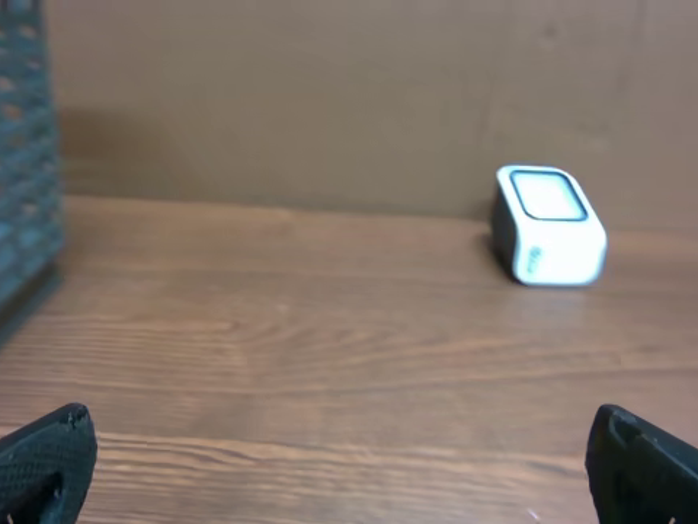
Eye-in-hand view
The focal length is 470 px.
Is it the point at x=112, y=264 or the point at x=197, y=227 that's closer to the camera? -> The nearer one is the point at x=112, y=264.
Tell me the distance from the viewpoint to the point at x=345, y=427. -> Looks like 12.4 inches.
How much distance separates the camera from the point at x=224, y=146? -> 23.7 inches.
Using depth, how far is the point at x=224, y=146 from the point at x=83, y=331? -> Straight line: 12.2 inches.
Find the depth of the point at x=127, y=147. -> It's 23.9 inches away.
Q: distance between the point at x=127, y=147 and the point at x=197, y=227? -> About 6.2 inches apart.
